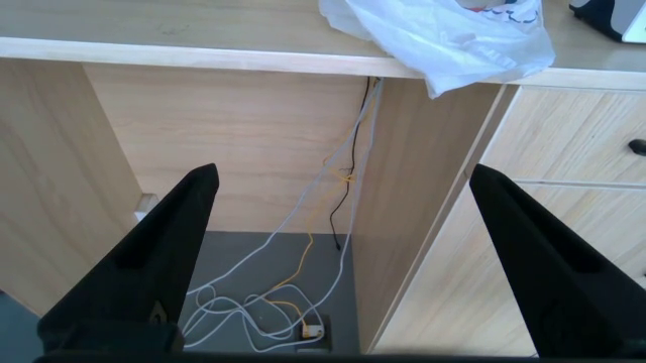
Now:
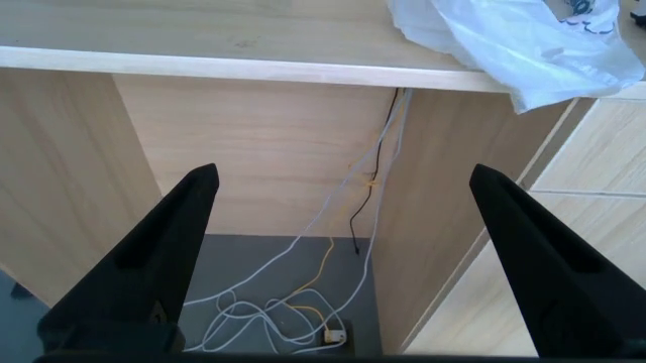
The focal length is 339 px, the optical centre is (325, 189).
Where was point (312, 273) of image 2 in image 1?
[292, 269]
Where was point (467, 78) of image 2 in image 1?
[388, 64]
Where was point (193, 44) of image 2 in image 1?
[115, 32]
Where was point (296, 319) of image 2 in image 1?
[274, 314]
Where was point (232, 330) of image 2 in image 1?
[210, 325]
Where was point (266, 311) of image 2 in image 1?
[245, 306]
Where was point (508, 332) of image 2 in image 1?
[474, 325]
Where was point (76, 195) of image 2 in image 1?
[45, 188]
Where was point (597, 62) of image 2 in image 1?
[511, 48]
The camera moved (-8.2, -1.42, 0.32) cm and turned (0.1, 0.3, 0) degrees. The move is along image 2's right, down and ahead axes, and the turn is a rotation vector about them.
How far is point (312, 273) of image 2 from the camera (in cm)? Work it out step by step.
Match in image 1: (292, 269)
Lens distortion: small
Corrected for the turn = (292, 269) rotated by (-0.1, -0.3, 0) degrees = (290, 270)
Parallax in x = 290 − 312 = -22 px
Pixels from centre = 290 − 325 = -35 px
Depth = (focal length × move right − pixels from centre × move ahead) ÷ parallax = (339 × (-8.2) − (-35) × 0.32) ÷ (-22) = (-2779.8 − (-11.2)) ÷ (-22) = -2768.6 ÷ (-22) = 125.8 cm
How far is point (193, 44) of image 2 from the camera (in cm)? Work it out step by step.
Match in image 1: (115, 32)
Lens distortion: small
Corrected for the turn = (115, 32) rotated by (-0.1, -0.3, 0) degrees = (113, 32)
Parallax in x = 113 − 193 = -80 px
Pixels from centre = 113 − 325 = -212 px
Depth = (focal length × move right − pixels from centre × move ahead) ÷ parallax = (339 × (-8.2) − (-212) × 0.32) ÷ (-80) = (-2779.8 − (-67.84)) ÷ (-80) = -2711.96 ÷ (-80) = 33.9 cm
